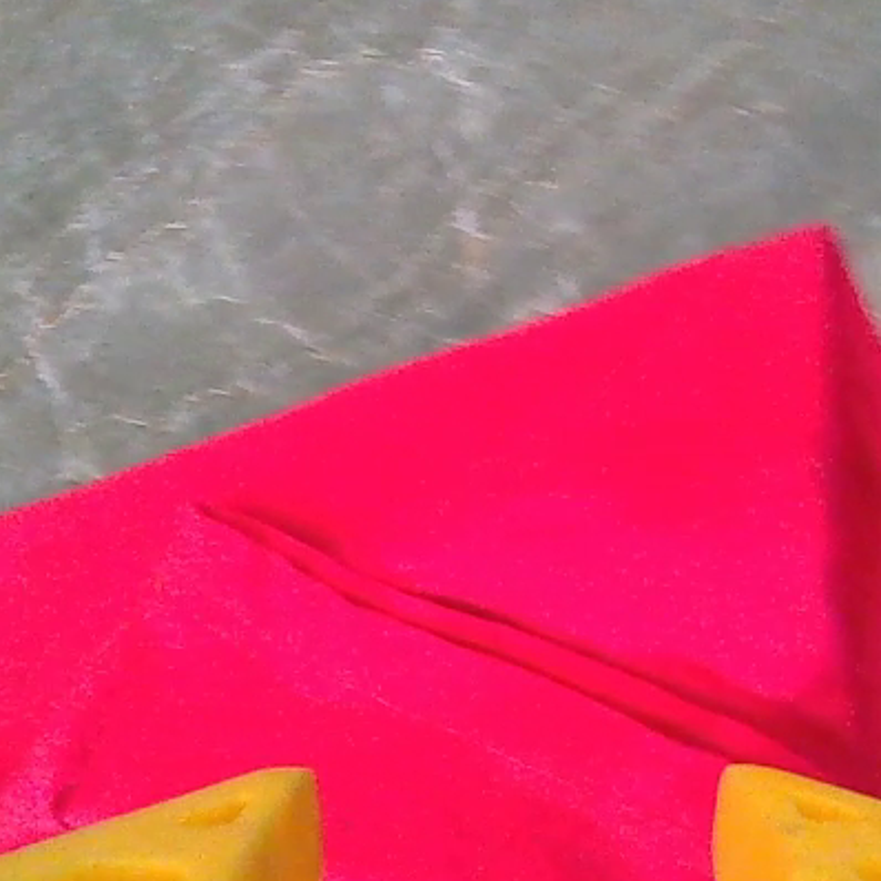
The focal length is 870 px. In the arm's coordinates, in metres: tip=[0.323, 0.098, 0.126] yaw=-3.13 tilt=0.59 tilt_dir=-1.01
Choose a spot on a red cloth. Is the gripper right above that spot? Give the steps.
Red cloth: at (616, 550)
Spot straight below the gripper: (671, 661)
Error right in the picture ≈ -0.012 m
Error up in the picture ≈ 0.024 m
Picture right, in the arm's axes = (cos(yaw), sin(yaw)) = (cos(-3.13), sin(-3.13)) = (-1.000, -0.012)
Picture up, in the arm's axes = (-sin(yaw), cos(yaw)) = (0.012, -1.000)
Move = error right · picture right + error up · picture up = -0.012 · (-1.000, -0.012) + 0.024 · (0.012, -1.000) = (0.012, -0.024) m
Target = tip + move = (0.323, 0.098) + (0.012, -0.024) = (0.335, 0.074) m
Distance to move = √(0.012² + (-0.024)²) = 0.027 m
Lined up (within 0.02 m)? 0.027 ≥ 0.02, so no
